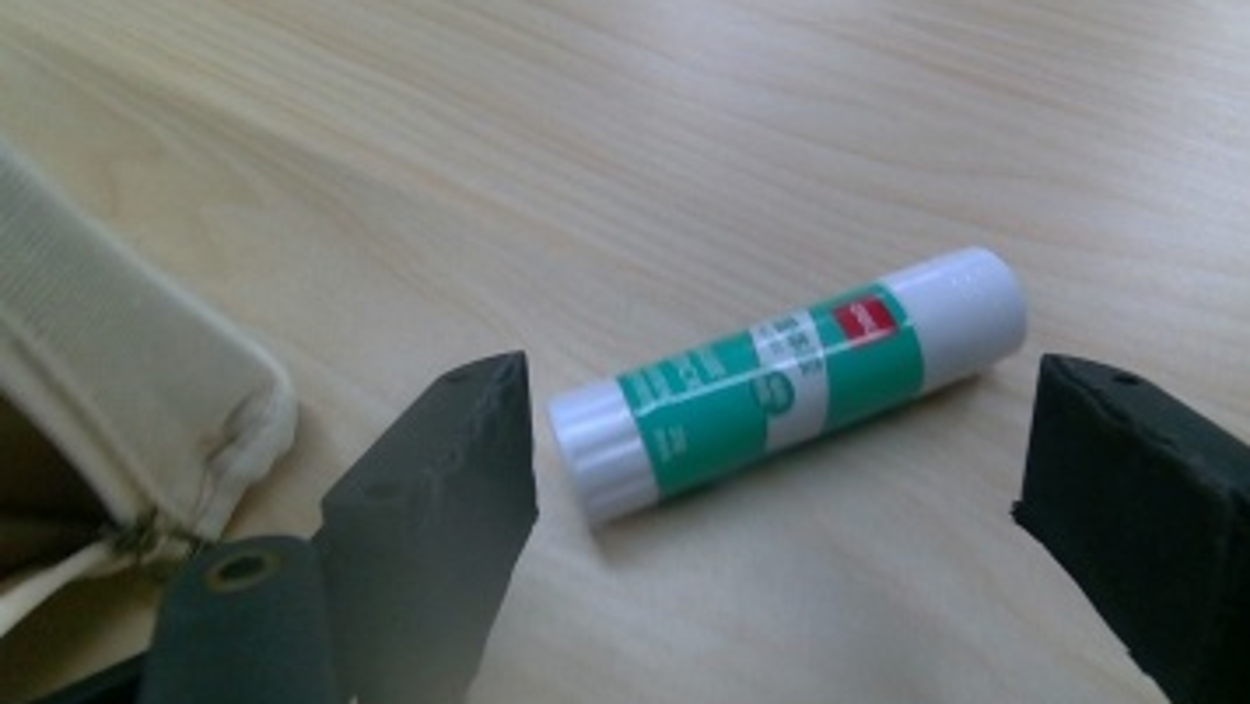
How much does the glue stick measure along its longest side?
approx. 96 mm
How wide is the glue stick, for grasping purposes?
approx. 24 mm
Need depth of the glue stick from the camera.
approx. 144 mm
